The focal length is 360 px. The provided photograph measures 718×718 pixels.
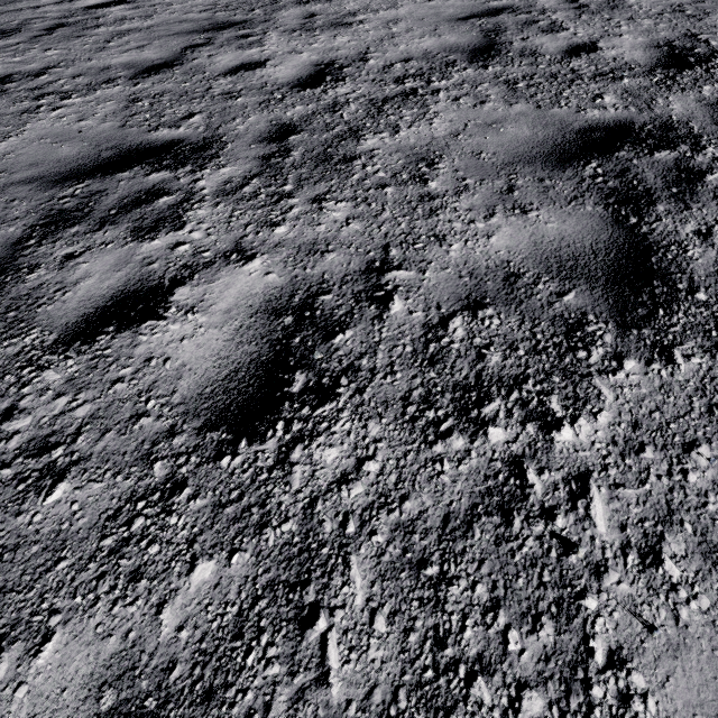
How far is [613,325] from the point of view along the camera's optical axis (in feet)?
6.25

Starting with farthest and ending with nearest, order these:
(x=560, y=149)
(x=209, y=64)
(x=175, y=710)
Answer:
(x=209, y=64) → (x=560, y=149) → (x=175, y=710)

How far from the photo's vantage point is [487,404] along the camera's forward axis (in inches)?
65.4

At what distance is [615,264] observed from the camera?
2178 mm

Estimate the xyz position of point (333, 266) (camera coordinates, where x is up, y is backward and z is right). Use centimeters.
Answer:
(58, -225, -16)

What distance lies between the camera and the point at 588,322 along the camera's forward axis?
75.8 inches

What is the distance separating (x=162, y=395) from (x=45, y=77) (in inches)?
216

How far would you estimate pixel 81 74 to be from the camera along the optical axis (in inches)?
178

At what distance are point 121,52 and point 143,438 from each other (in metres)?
6.19

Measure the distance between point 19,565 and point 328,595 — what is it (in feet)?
3.77

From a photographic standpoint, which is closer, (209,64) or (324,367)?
(324,367)

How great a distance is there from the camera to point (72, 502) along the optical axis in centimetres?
146

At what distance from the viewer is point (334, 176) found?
9.43 ft

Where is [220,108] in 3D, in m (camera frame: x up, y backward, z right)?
(2.63, -3.77, -1.45)

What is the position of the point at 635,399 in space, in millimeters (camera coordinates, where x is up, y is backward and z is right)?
(-188, -1650, 1271)

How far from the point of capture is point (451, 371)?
1771 mm

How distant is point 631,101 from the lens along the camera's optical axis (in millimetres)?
3494

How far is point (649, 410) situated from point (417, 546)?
1.22m

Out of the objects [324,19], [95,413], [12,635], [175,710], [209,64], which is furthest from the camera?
[324,19]

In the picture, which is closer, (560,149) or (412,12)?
(560,149)

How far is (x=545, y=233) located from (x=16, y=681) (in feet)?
10.5

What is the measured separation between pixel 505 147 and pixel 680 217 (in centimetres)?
141

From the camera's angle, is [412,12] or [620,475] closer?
[620,475]
